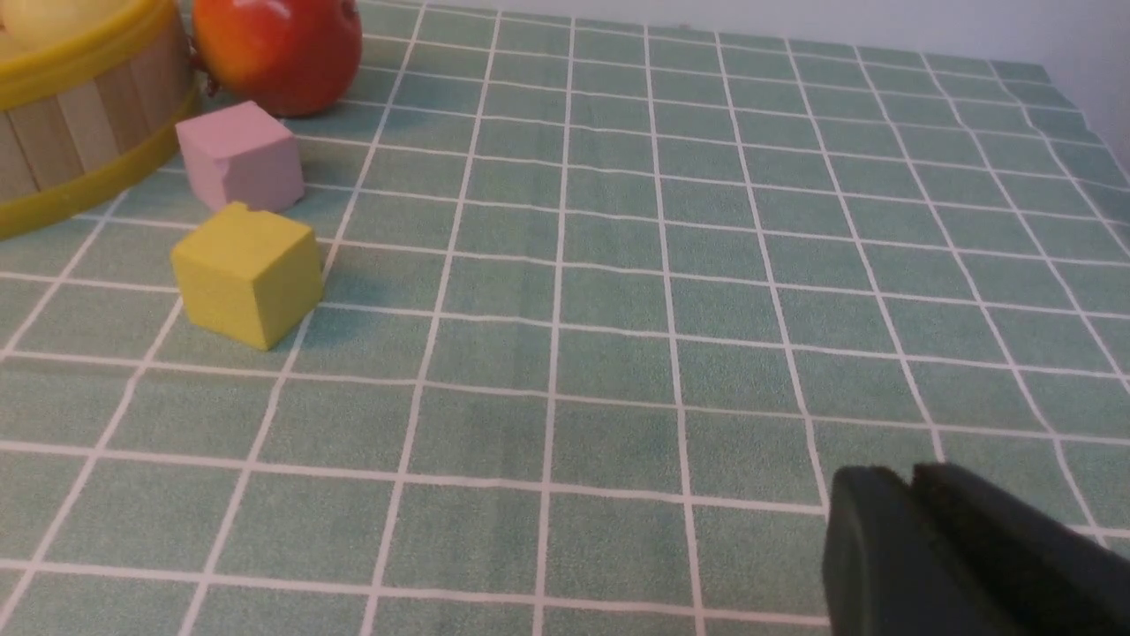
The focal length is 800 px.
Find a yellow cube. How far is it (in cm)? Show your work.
Pixel: (244, 261)
Endpoints: (174, 246), (319, 300)
Apparent span = √((319 - 174)² + (300 - 246)²) = 155 px
Real span ≈ 5.4 cm
Depth = focal length × real span / apparent span = 800 × 5.4 / 155 = 27.9 cm
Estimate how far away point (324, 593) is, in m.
0.232
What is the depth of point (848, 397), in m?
0.311
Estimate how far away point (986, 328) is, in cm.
35.1
